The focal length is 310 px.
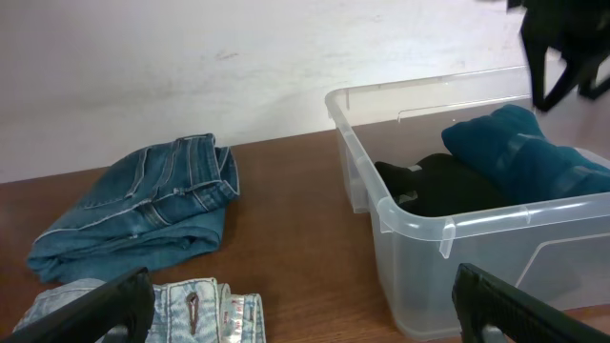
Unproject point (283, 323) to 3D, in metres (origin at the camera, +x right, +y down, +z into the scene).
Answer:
(-0.020, 0.133, 0.272)

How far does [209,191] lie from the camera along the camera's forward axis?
0.370 meters

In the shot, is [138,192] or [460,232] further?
[138,192]

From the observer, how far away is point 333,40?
0.553 metres

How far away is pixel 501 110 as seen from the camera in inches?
15.23

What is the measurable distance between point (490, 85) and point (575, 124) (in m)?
0.155

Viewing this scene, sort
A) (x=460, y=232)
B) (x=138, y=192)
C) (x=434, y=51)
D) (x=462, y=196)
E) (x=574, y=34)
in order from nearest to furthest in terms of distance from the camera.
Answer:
1. (x=460, y=232)
2. (x=574, y=34)
3. (x=462, y=196)
4. (x=138, y=192)
5. (x=434, y=51)

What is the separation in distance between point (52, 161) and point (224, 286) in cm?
53.7

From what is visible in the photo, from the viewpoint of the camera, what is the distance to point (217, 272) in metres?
0.331

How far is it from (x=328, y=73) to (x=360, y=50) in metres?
0.072

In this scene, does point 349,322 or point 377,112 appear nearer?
point 349,322

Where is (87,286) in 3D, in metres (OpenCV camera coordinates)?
(-0.197, 0.103, 0.276)

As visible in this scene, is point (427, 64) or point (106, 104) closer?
point (106, 104)

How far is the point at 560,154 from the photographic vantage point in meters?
0.322

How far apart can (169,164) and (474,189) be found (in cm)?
39.4

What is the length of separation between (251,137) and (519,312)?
58.1cm

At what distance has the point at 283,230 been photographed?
1.250 ft

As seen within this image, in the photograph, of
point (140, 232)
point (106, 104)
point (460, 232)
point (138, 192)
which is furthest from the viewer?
point (106, 104)

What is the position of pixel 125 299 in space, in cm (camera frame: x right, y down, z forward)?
(-4.7, 3.3, 8.0)

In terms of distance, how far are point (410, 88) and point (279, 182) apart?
0.752 feet

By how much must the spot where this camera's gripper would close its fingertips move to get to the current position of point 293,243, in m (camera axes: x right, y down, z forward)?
(-0.014, 0.049, 0.264)

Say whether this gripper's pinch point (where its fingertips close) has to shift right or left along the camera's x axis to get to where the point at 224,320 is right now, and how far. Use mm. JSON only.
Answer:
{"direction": "left", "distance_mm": 63}

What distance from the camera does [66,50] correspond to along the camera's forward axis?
503 millimetres

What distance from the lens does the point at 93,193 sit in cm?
43.2

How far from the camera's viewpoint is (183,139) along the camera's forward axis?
20.38 inches

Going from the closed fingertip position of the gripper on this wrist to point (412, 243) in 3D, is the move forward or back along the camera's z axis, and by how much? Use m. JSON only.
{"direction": "forward", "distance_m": 0.090}

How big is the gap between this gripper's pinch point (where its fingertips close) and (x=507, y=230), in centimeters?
13.2
